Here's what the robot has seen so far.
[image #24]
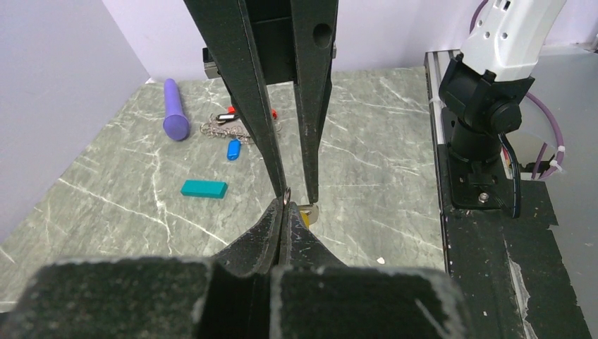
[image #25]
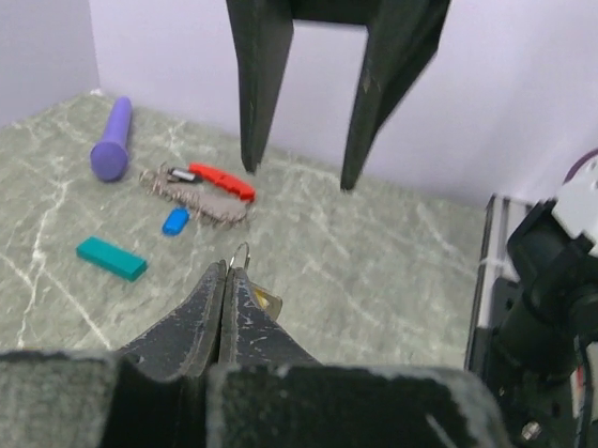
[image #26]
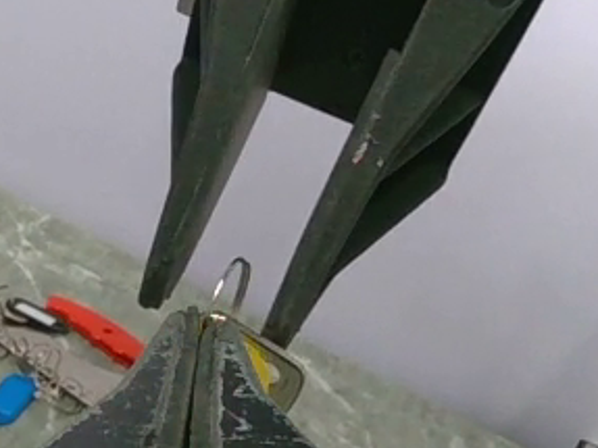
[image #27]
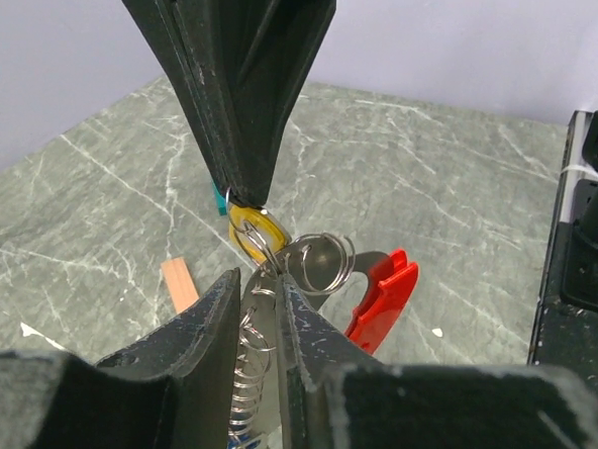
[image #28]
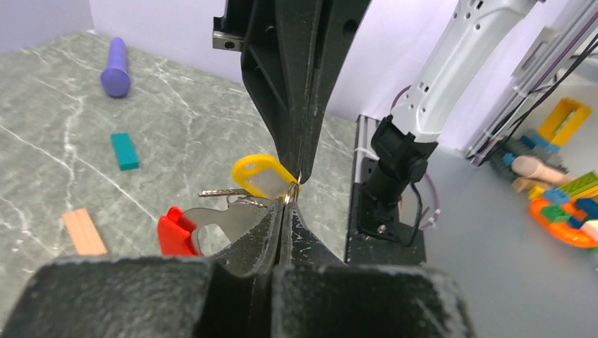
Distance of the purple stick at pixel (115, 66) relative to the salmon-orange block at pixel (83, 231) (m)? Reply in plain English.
The salmon-orange block at pixel (83, 231) and the purple stick at pixel (115, 66) are 0.361 m apart.
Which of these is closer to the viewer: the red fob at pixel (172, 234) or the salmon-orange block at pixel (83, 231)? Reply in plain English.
In the comparison between the red fob at pixel (172, 234) and the salmon-orange block at pixel (83, 231), the closer to the camera is the red fob.
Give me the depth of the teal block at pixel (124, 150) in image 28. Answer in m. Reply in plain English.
In camera coordinates, the teal block at pixel (124, 150) in image 28 has a depth of 0.454 m.
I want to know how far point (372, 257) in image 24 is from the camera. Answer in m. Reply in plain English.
The range from the camera to point (372, 257) in image 24 is 0.380 m.
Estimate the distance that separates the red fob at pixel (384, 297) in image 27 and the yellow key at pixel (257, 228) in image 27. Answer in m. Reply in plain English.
The yellow key at pixel (257, 228) in image 27 lies at a distance from the red fob at pixel (384, 297) in image 27 of about 0.084 m.
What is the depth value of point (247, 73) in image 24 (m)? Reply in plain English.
The estimated depth of point (247, 73) in image 24 from the camera is 0.127 m.
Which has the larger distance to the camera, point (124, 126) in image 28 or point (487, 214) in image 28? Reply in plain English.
Between point (124, 126) in image 28 and point (487, 214) in image 28, the one lying at greater depth is point (487, 214) in image 28.
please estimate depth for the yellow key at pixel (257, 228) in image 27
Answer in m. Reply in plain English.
Seen from the camera, the yellow key at pixel (257, 228) in image 27 lies at a depth of 0.147 m.
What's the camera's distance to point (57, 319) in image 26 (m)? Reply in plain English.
The distance from the camera to point (57, 319) in image 26 comes out to 0.642 m.
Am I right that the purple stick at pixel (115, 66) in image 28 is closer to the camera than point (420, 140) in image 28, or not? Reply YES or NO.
NO
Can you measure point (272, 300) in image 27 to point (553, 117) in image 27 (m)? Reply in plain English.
The 3D distance between point (272, 300) in image 27 and point (553, 117) in image 27 comes to 0.688 m.
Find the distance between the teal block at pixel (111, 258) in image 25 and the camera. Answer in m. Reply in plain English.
The distance from the camera to the teal block at pixel (111, 258) in image 25 is 0.464 m.
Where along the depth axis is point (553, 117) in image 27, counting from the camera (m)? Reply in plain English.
Relative to the camera, point (553, 117) in image 27 sits at a depth of 0.685 m.
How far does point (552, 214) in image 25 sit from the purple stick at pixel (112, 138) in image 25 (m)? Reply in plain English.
The vector from the purple stick at pixel (112, 138) in image 25 to point (552, 214) in image 25 has a length of 0.518 m.
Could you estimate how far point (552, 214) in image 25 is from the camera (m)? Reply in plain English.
Seen from the camera, point (552, 214) in image 25 lies at a depth of 0.376 m.
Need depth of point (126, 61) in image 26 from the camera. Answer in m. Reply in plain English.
From the lens, point (126, 61) in image 26 is about 0.784 m away.
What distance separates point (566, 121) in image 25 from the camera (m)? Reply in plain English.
Judging by eye, point (566, 121) in image 25 is 0.608 m from the camera.
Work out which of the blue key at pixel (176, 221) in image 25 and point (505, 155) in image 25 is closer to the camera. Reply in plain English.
Of the blue key at pixel (176, 221) in image 25 and point (505, 155) in image 25, the camera is closer to the blue key at pixel (176, 221) in image 25.
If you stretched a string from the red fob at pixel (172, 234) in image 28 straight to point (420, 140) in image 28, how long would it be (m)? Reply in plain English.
Taking depth into account, the red fob at pixel (172, 234) in image 28 and point (420, 140) in image 28 are 0.351 m apart.
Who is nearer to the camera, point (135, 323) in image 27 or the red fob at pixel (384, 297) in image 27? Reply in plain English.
Of the two, point (135, 323) in image 27 and the red fob at pixel (384, 297) in image 27, the one nearest the camera is the red fob at pixel (384, 297) in image 27.
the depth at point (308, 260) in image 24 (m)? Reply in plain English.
Point (308, 260) in image 24 lies at roughly 0.078 m from the camera.
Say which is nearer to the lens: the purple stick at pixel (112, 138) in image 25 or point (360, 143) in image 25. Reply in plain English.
Measured from the camera, the closer of the purple stick at pixel (112, 138) in image 25 and point (360, 143) in image 25 is point (360, 143) in image 25.
